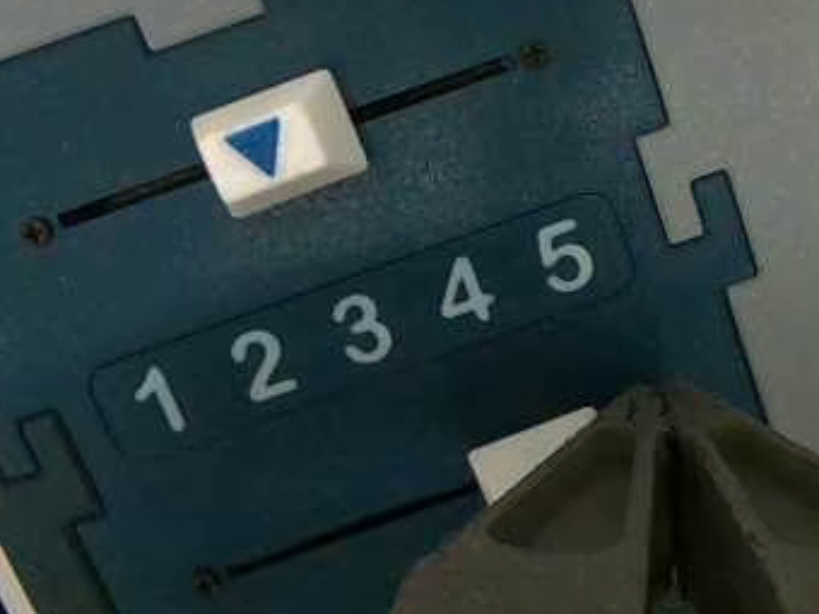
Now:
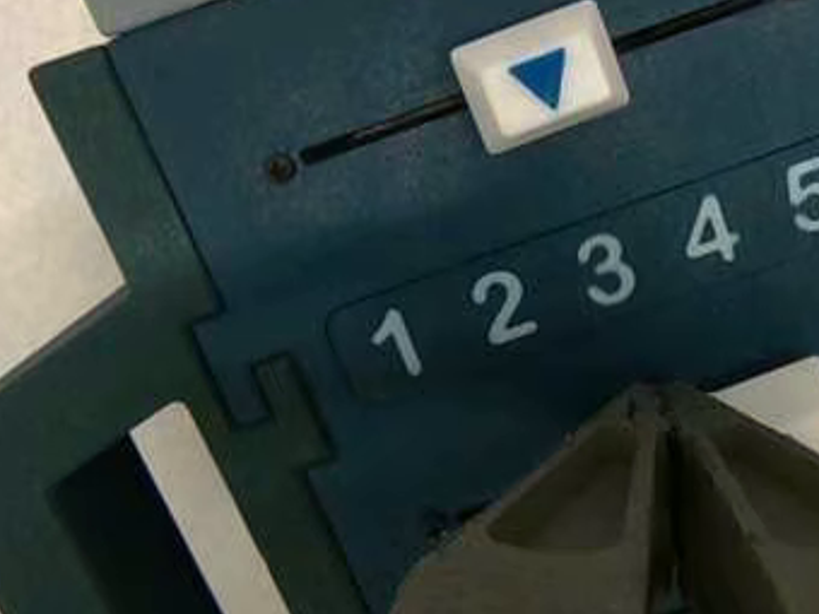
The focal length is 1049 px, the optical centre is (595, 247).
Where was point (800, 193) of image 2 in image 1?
[552, 255]
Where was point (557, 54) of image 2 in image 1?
[272, 122]
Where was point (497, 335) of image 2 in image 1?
[258, 393]
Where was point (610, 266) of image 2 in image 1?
[366, 325]
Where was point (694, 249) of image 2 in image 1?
[449, 309]
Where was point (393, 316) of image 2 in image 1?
[155, 374]
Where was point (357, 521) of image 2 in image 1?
[128, 575]
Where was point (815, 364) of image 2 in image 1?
[571, 423]
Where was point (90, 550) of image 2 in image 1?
out of view
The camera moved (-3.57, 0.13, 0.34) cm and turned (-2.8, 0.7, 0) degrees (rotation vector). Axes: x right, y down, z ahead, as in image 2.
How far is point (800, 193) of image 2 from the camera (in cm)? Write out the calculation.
Same point in image 1: (552, 255)
Lens distortion: small
Corrected for the turn = (552, 255) rotated by (2.8, -0.7, 0) degrees = (539, 204)
Parallax in x = 539 − 800 = -261 px
Pixels from centre = 539 − 595 = -56 px
Depth = (focal length × move right − pixels from centre × move ahead) / parallax = (1049 × (-3.57) − (-56) × 0.34) / (-261) = (-3744.93 − (-19.04)) / (-261) = -3725.89 / (-261) = 14.3 cm
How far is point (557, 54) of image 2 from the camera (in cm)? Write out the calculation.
Same point in image 1: (272, 122)
Lens distortion: small
Corrected for the turn = (272, 122) rotated by (2.8, -0.7, 0) degrees = (256, 69)
Parallax in x = 256 − 557 = -301 px
Pixels from centre = 256 − 595 = -339 px
Depth = (focal length × move right − pixels from centre × move ahead) / parallax = (1049 × (-3.57) − (-339) × 0.34) / (-301) = (-3744.93 − (-115.26)) / (-301) = -3629.67 / (-301) = 12.1 cm
